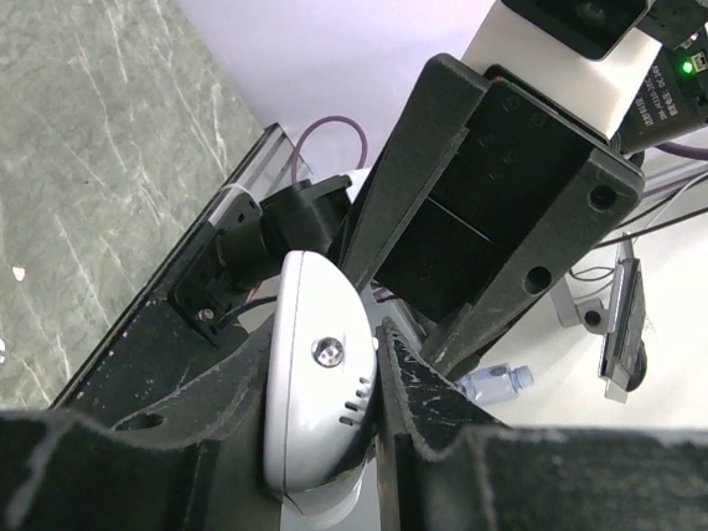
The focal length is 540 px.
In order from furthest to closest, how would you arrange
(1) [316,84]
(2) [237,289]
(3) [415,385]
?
(1) [316,84] > (2) [237,289] > (3) [415,385]

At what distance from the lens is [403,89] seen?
2.319 feet

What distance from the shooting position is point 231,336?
0.51m

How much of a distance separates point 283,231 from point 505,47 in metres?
0.33

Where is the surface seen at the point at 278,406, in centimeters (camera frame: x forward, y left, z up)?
(8.8, 1.2, -2.3)

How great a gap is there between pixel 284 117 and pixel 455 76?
62.1 centimetres

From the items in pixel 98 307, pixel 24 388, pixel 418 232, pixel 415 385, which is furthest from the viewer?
pixel 98 307

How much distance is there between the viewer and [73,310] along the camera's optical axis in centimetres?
38.0

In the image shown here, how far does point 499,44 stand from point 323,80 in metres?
0.57

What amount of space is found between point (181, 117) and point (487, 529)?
60.0 cm

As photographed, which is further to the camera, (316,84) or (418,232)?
(316,84)

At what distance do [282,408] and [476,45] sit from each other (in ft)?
0.46

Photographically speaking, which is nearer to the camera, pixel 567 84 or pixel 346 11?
pixel 567 84

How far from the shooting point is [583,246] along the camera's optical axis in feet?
0.55

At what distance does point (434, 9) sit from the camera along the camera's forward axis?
2.106 ft

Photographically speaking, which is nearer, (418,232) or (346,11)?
(418,232)

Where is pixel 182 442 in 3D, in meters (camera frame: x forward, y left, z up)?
(0.064, 0.020, -0.021)

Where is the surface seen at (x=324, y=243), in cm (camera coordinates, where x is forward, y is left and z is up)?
(46.7, 2.6, 1.9)

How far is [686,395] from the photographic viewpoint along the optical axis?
44.65 inches

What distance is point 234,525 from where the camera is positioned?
0.07m

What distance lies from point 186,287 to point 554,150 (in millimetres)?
376

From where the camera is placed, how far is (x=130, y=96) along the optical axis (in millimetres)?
516

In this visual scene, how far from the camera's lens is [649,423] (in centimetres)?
119.8
